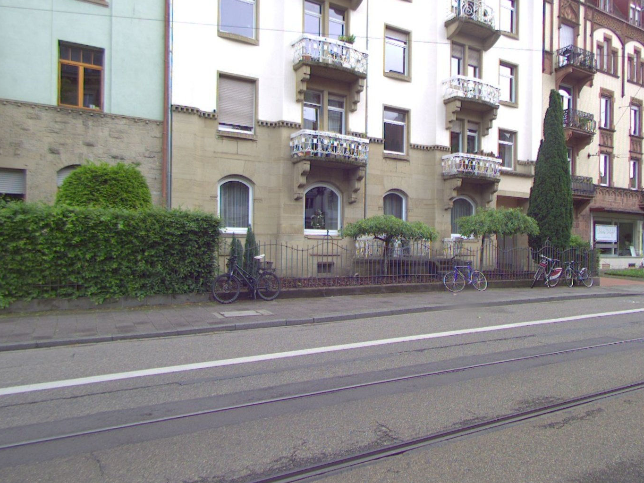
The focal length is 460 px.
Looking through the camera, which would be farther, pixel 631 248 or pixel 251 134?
pixel 631 248

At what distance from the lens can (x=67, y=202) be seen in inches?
387

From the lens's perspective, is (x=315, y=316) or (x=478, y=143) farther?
(x=478, y=143)

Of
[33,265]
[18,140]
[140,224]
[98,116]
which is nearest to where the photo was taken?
[33,265]

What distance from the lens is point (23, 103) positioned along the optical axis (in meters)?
14.2

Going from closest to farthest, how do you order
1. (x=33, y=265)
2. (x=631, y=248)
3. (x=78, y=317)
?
(x=78, y=317), (x=33, y=265), (x=631, y=248)

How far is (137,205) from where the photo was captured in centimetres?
1036

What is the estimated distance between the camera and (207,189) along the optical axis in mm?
16903

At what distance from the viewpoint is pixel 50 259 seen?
9.42 metres

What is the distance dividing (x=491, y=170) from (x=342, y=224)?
9.40 metres

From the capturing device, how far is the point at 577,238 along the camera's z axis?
2319 cm

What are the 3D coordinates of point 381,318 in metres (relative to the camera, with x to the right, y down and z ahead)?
(1.18, 1.45, 9.09)

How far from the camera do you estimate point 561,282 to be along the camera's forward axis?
16769 mm

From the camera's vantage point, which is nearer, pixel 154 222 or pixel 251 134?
pixel 154 222

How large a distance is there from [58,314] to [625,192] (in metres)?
33.0

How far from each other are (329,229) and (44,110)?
412 inches

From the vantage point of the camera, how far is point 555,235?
17.7m

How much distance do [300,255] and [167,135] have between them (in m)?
6.30

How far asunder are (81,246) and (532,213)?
15928 mm

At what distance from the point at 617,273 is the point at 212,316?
68.8 ft

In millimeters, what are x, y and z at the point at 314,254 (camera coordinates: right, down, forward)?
(-278, 484, 18492)

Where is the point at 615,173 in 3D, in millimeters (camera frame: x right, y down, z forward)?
(19037, -4195, 29388)

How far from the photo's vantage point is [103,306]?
9545mm
